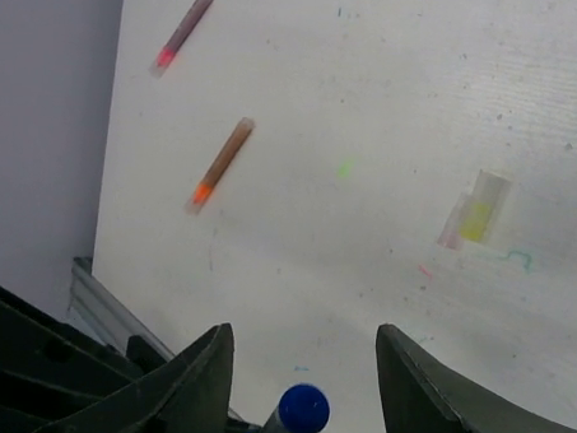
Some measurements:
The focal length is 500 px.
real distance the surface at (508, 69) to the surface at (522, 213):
3 inches.
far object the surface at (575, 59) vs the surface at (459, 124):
The surface at (459, 124).
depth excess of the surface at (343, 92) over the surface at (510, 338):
4 inches.
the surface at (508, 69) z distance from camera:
11 inches.
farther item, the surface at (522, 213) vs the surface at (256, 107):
The surface at (256, 107).
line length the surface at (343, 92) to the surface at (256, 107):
4 inches.
